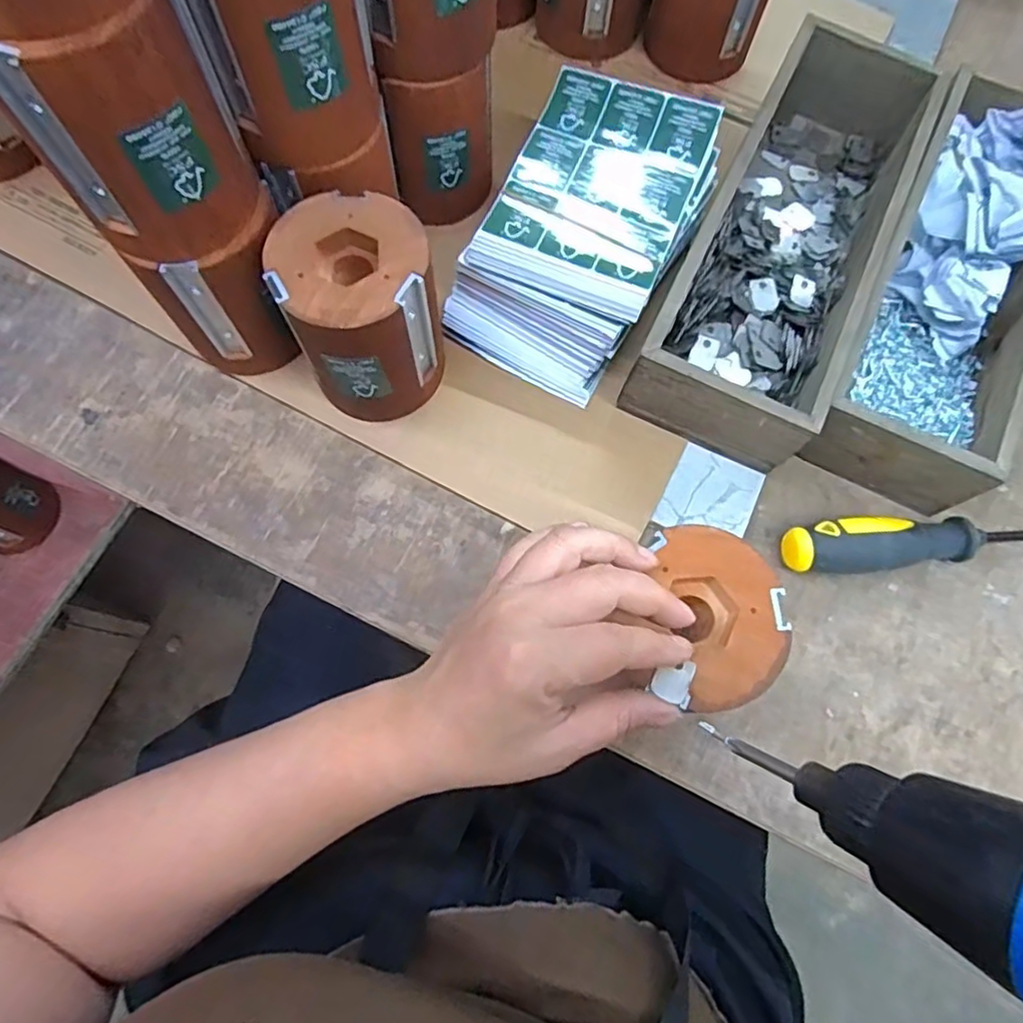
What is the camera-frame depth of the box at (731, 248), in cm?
40.0
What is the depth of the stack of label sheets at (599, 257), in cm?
39.2
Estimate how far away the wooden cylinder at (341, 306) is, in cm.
35.3
